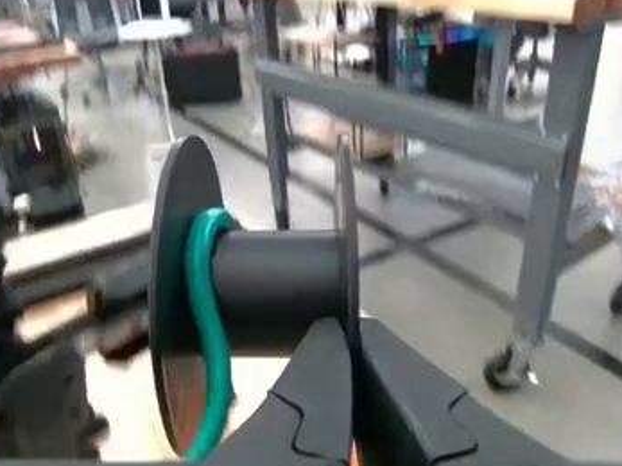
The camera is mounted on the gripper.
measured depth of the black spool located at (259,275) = 0.12 meters
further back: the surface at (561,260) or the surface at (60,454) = the surface at (561,260)
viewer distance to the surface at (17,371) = 0.21 meters
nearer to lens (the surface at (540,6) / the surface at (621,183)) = the surface at (540,6)
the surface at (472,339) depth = 1.74 meters
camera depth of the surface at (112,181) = 3.00 meters
